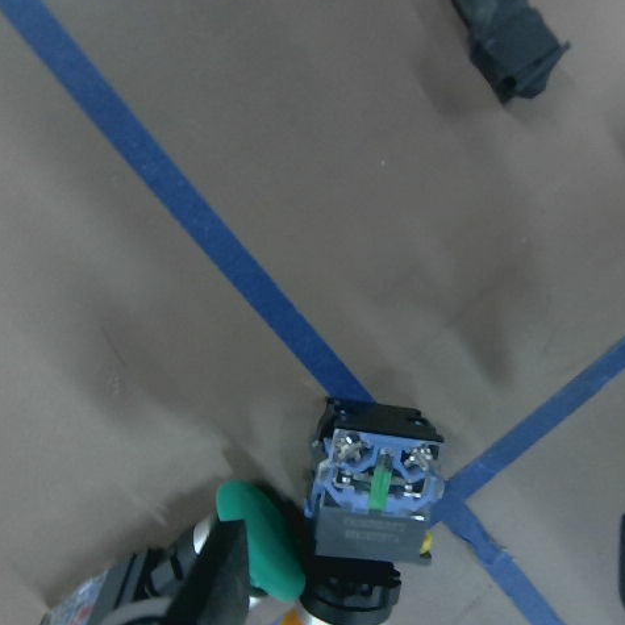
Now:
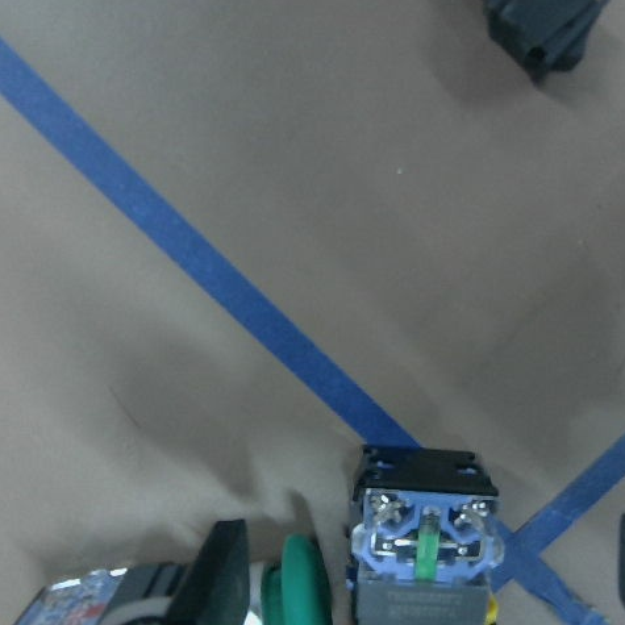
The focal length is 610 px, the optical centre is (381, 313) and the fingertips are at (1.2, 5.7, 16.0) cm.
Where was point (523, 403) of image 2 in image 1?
[465, 372]
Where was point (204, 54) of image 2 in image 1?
[225, 39]
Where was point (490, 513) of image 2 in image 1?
[433, 458]
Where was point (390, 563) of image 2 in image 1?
[348, 494]
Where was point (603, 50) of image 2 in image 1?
[560, 85]
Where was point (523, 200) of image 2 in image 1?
[482, 200]
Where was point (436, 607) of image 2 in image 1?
[383, 533]
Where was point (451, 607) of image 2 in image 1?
[396, 533]
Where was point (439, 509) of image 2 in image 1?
[394, 450]
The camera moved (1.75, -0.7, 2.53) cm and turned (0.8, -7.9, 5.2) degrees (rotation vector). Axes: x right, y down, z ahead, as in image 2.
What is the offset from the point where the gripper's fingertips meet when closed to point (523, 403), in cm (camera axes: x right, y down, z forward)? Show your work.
In image 1: (465, 372)
Lens distortion: small
Without the rotation = (465, 372) rotated by (-0.8, 7.9, -5.2) degrees = (559, 370)
Shift in x = 559 - 523 = 36 px
Pixels from centre = 559 - 381 = 178 px
Depth = (focal length · move right - pixels from centre · move ahead) / shift = (610 · 1.75 - 178 · 2.53) / 36 = (1067.5 - 450.34) / 36 = 617.16 / 36 = 17.1 cm
Right of the camera = (x - centre x) · depth / focal length = (523 - 381) · 17.1 / 610 = 4.0 cm
Down from the camera = (y - centre y) · depth / focal length = (403 - 313) · 17.1 / 610 = 2.5 cm
Offset = (right, down, depth) - fingertips = (4.0, 2.5, 17.1) - (1.2, 5.7, 16.0) = (2.8, -3.2, 1.1) cm
Would closing now pinch that exact spot? no
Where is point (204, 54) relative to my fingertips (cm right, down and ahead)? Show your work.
In image 1: (225, 39)
Lens distortion: small
Without the rotation = (225, 39) rotated by (-0.8, 7.9, -5.2) degrees = (290, 68)
Shift in x = 290 - 204 = 86 px
Pixels from centre = 290 - 381 = -91 px
Depth = (focal length · move right - pixels from centre · move ahead) / shift = (610 · 1.75 - (-91) · 2.53) / 86 = (1067.5 - (-230.23)) / 86 = 1297.73 / 86 = 15.1 cm
Right of the camera = (x - centre x) · depth / focal length = (204 - 381) · 15.1 / 610 = -4.4 cm
Down from the camera = (y - centre y) · depth / focal length = (54 - 313) · 15.1 / 610 = -6.4 cm
Offset = (right, down, depth) - fingertips = (-4.4, -6.4, 15.1) - (1.2, 5.7, 16.0) = (-5.6, -12.1, -0.9) cm
Would closing now pinch that exact spot? no
